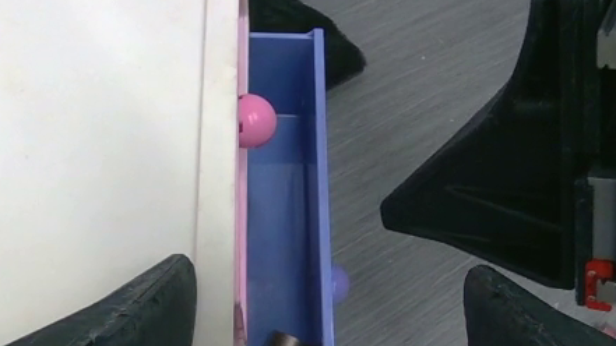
Along the direction of approach, how far does the blue drawer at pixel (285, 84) lie ahead of the tips (cm)?
16.1 cm from the fingertips.

Horizontal alignment with the blue drawer requires moving which way, left or right?
The blue drawer? left.

